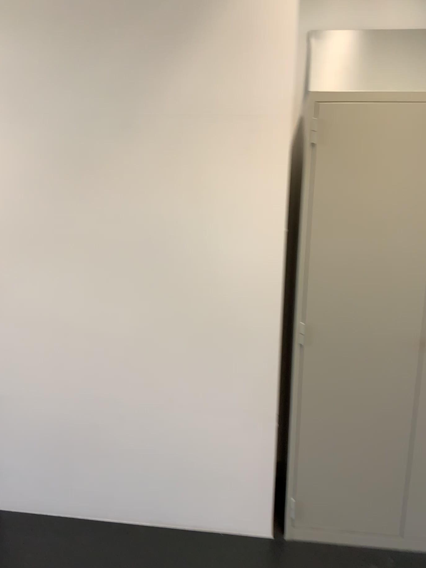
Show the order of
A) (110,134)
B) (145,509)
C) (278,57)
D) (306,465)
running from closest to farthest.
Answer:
(278,57)
(110,134)
(306,465)
(145,509)

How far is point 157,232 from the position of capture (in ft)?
6.73

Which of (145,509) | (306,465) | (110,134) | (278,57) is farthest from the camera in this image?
(145,509)

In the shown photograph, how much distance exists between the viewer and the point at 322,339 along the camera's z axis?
2.04 meters

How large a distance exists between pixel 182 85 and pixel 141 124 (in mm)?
224

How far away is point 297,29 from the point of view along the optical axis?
190cm

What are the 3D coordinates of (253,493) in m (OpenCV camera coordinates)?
(0.18, 0.93, 2.23)

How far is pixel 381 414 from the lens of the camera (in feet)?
6.79

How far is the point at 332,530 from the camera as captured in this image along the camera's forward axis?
2.21m

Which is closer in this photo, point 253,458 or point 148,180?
point 148,180

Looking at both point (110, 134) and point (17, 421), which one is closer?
point (110, 134)

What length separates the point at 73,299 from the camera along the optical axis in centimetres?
215

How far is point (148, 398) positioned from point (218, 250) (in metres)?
0.73

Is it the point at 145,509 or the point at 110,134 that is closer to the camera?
the point at 110,134

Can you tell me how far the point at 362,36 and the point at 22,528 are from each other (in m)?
2.70

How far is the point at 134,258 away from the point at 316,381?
916 mm

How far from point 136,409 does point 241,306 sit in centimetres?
67

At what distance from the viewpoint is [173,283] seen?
6.84 ft

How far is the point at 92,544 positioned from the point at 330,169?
6.13 ft

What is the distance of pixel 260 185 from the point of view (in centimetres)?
196

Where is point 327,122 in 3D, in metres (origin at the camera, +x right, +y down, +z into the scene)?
(0.43, -0.61, 1.87)

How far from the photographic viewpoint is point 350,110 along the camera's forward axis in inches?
72.7

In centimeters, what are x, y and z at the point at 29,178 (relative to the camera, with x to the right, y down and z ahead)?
(-77, -44, 207)
